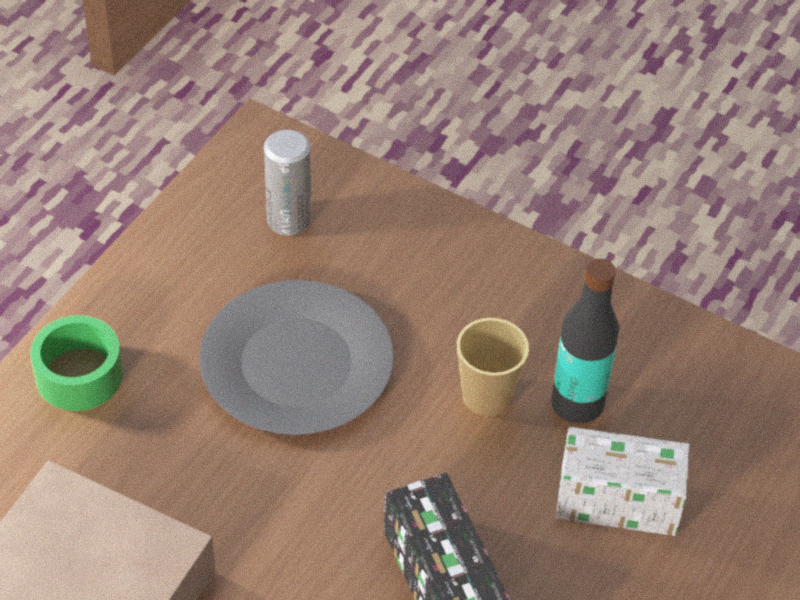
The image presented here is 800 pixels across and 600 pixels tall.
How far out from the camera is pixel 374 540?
1949 millimetres

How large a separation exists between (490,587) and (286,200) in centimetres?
56.5

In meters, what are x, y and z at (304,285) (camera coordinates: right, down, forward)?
(-0.111, -0.017, 2.145)

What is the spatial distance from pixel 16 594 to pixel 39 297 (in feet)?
5.138

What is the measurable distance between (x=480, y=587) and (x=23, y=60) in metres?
2.198

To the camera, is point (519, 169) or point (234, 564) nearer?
point (234, 564)

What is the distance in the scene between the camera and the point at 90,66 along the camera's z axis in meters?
3.706

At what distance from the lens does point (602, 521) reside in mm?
1963

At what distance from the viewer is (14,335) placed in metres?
3.274

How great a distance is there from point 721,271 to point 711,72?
528 millimetres

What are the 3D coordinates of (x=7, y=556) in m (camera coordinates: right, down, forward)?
(-0.392, 0.256, 1.843)

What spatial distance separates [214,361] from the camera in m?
2.075

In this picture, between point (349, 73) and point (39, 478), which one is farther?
point (349, 73)

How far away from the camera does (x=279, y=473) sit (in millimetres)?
1999

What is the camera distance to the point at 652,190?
11.605ft

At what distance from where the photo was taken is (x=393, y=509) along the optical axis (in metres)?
1.883

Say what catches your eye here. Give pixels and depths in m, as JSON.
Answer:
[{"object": "cup", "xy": [490, 356], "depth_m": 2.061}]

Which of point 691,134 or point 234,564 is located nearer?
point 234,564
